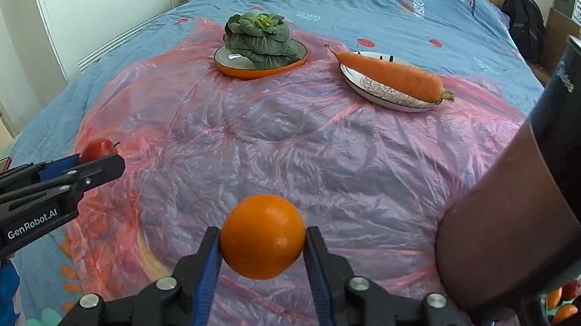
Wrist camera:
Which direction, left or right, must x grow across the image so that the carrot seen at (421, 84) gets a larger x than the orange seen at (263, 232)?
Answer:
right
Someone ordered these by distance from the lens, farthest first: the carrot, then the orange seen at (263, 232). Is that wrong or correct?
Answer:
correct
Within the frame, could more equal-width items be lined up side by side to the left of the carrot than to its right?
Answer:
yes
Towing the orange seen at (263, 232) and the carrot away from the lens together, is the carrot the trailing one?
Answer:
no
